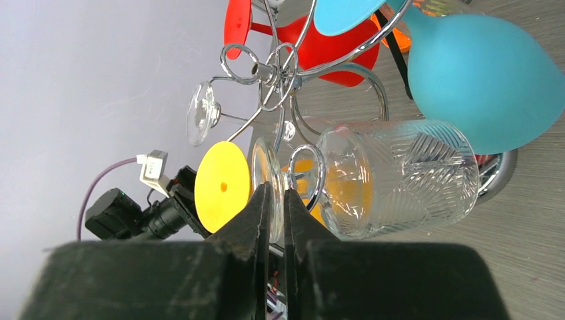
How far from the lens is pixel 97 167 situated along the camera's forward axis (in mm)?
738

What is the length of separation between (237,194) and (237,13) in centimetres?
18.5

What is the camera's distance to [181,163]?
2.829 ft

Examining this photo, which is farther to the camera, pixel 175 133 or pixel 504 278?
pixel 175 133

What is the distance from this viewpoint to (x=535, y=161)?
1.133ft

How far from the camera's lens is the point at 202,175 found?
255 millimetres

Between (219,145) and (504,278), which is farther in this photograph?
(504,278)

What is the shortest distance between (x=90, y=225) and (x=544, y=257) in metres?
0.605

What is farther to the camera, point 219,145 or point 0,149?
point 0,149

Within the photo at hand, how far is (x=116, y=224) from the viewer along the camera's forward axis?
0.451 meters

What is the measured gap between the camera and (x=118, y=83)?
0.750m

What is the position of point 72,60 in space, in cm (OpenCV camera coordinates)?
(-51.3, -24.4, 69.1)

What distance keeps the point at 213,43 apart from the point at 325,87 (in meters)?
0.424

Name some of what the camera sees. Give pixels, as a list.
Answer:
- red glass (332, 47)
- turquoise balloon-shaped glass (486, 80)
- clear ribbed wine glass (394, 177)
- yellow round-footed glass (223, 187)

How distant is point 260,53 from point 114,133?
1.709ft

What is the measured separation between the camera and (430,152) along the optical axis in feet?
0.506

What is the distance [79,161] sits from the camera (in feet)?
2.345

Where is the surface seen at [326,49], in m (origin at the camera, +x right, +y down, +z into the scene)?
(0.048, -0.130, 0.333)
